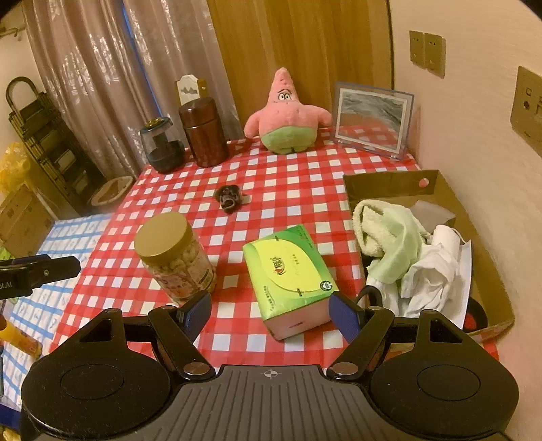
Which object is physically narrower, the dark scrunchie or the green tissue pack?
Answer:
dark scrunchie
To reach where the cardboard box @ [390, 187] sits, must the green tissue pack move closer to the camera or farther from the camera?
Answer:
farther
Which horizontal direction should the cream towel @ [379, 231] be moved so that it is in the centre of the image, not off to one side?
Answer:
left
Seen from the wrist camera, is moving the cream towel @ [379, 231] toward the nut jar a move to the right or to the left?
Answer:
left
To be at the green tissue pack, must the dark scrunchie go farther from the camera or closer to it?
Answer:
closer
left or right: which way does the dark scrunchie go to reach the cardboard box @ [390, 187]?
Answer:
right
